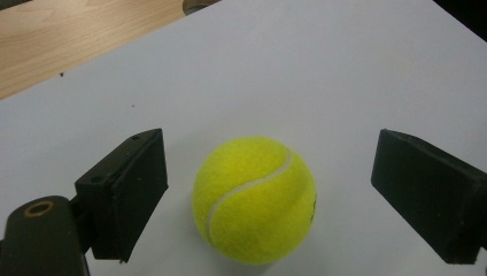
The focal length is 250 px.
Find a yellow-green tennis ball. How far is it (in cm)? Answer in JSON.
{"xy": [254, 194], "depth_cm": 10.8}
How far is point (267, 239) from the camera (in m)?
0.11
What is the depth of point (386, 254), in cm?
17.4
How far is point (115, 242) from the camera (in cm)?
6.8
